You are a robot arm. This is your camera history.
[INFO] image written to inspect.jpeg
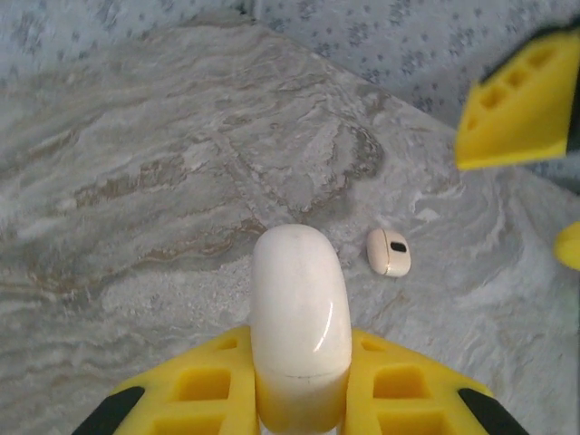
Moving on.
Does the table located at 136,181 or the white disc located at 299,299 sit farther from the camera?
The farther one is the table.
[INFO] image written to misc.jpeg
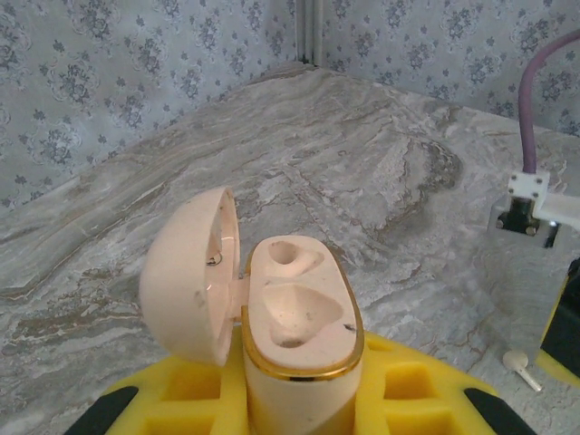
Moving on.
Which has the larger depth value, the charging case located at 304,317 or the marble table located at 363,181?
Farther: the marble table
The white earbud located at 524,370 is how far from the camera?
Close to 11.0 inches.
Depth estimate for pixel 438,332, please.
That's 12.1 inches.
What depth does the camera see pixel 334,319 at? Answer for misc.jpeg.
Around 2.6 inches.
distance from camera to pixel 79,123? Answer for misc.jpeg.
Looks like 18.5 inches.
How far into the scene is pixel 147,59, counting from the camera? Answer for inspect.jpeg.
Roughly 20.0 inches from the viewpoint.
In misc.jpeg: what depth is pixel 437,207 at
It's 16.4 inches away.
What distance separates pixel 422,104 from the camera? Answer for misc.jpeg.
Somewhere near 23.3 inches.
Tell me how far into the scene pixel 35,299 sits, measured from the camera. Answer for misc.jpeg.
13.3 inches from the camera.
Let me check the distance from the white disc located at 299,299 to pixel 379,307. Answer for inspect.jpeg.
Roughly 12.1 inches.
